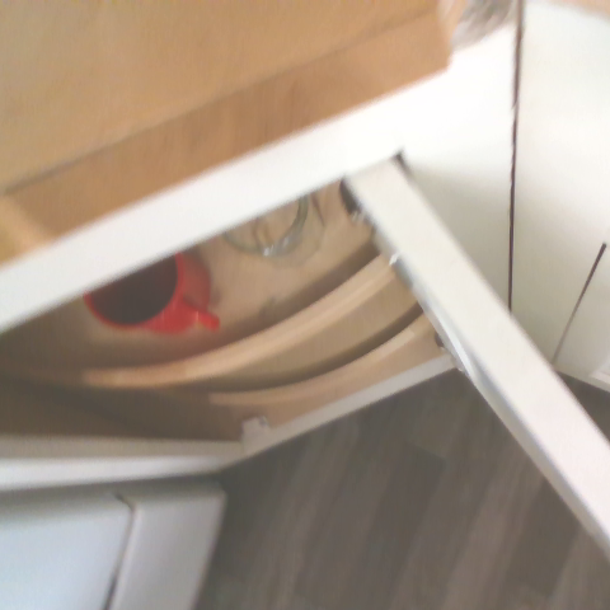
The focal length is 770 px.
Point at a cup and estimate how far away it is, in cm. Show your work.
Location: (163, 299)
Edge pixels: (95, 315), (209, 288)
Size in the image = sqrt((209 - 95)**2 + (315 - 288)**2) = 117 px
True size ~ 9.8 cm
Distance = focal length * true size / size in the image = 770 * 9.8 / 117 = 64.5 cm
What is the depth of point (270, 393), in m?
1.024
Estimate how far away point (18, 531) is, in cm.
66.1
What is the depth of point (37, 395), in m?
0.720
